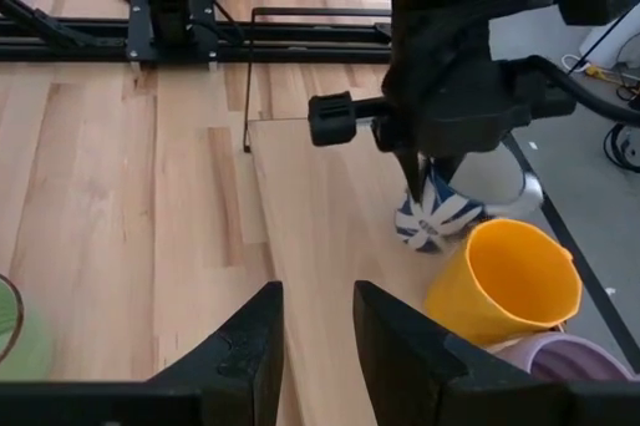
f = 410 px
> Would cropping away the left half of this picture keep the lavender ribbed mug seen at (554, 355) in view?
yes
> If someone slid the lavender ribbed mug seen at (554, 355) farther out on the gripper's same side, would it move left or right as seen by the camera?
right
